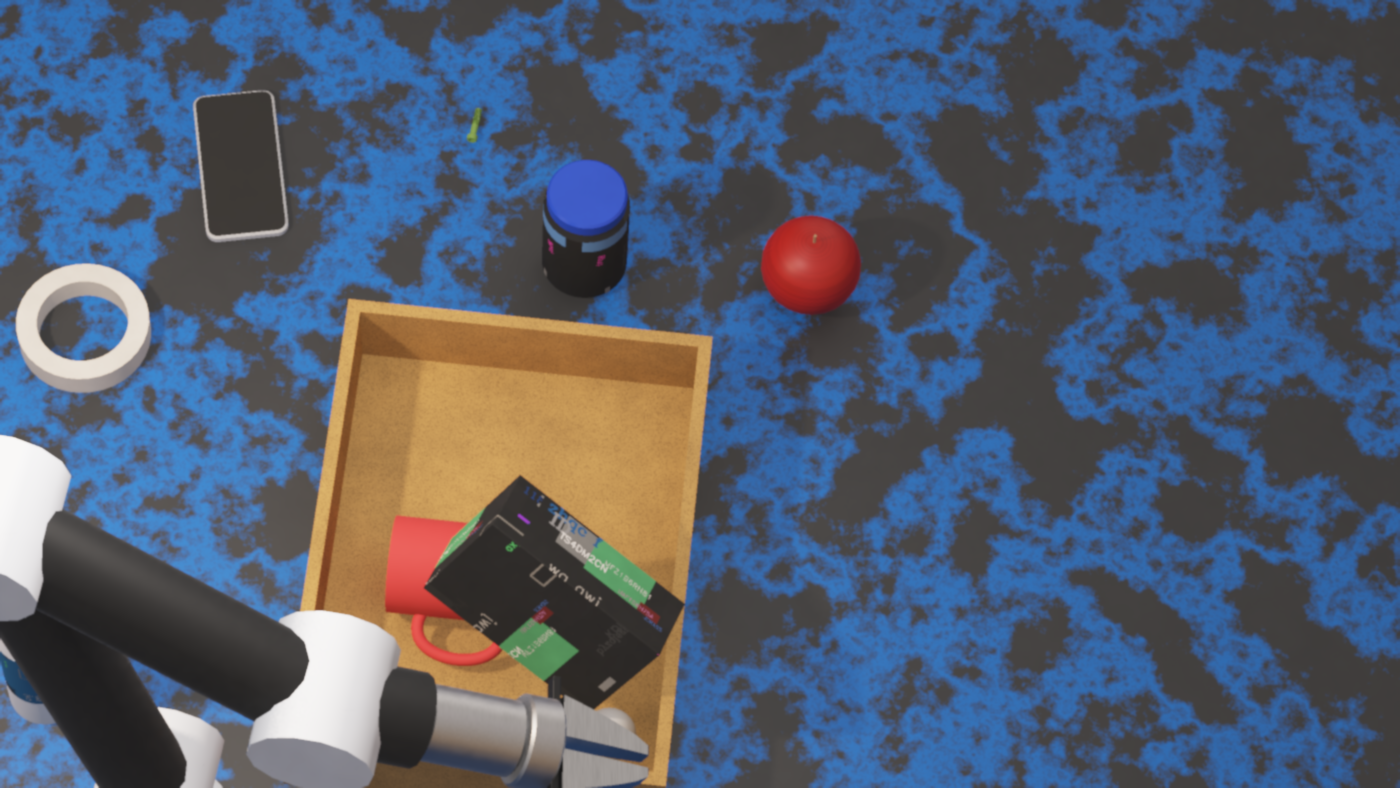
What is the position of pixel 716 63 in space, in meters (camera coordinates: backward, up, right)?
(-3.497, 0.289, 0.014)

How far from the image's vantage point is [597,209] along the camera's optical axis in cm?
328.4

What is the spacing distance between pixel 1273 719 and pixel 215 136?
102.2 centimetres

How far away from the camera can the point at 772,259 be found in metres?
3.335

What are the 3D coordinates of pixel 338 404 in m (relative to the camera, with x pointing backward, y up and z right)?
(-3.236, -0.008, -0.292)

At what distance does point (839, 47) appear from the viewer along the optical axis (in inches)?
138.23

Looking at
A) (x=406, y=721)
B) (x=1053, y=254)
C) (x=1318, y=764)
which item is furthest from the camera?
(x=1053, y=254)

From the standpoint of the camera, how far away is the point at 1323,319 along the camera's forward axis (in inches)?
133.98

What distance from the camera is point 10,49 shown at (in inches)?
136.62

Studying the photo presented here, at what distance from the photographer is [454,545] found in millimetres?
3122

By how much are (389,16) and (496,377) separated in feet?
1.224

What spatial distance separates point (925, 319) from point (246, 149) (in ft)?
1.962

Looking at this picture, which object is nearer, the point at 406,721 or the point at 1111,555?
the point at 406,721

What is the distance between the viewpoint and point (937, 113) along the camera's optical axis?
3.483 metres

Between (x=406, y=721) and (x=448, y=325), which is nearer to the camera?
(x=406, y=721)

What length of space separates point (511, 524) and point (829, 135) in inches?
23.00

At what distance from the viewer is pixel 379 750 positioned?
2742 millimetres
